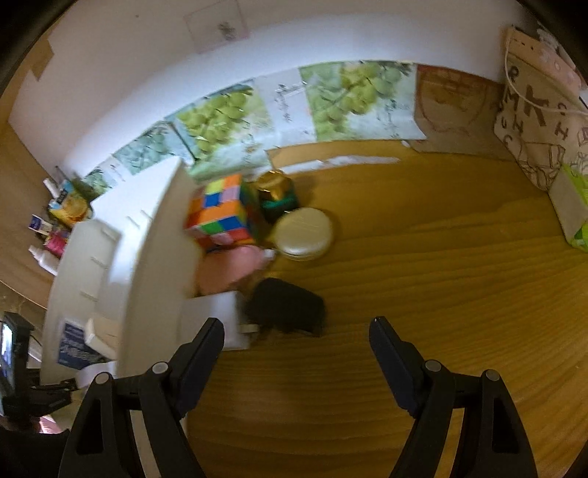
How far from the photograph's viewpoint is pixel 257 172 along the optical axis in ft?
0.92

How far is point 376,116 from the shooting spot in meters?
0.27

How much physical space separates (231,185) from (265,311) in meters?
0.12

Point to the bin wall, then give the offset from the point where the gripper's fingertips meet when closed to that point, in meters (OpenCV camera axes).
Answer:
(158, 257), offset (-0.113, -0.038, 0.028)

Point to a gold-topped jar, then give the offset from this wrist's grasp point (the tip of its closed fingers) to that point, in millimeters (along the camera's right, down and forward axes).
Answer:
[276, 193], offset (-22, -99, 78)

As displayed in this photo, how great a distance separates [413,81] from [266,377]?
389mm

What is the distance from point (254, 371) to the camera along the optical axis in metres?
0.17

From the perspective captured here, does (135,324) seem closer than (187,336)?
Yes

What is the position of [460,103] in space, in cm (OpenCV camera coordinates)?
(25.2, -24.2, 21.8)

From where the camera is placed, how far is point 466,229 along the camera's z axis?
179mm

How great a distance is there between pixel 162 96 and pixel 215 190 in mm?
218

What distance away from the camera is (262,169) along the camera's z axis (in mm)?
280

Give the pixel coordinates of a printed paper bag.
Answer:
(533, 110)

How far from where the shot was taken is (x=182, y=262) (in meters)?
0.19

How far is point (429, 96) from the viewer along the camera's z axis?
22.6 centimetres

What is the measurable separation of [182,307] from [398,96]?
0.37m

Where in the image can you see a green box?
(573, 210)

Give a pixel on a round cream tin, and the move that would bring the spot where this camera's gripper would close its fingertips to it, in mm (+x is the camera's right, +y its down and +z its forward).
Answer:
(303, 234), offset (4, -59, 70)

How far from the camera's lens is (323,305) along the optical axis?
0.541 feet

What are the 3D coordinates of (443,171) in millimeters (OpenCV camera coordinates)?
(176, -106, 217)

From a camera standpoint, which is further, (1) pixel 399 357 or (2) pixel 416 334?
(2) pixel 416 334

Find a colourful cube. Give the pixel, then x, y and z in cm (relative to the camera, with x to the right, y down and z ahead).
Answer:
(221,213), at (-6.5, -3.9, 18.3)

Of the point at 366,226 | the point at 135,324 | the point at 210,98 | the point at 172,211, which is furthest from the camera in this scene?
the point at 210,98
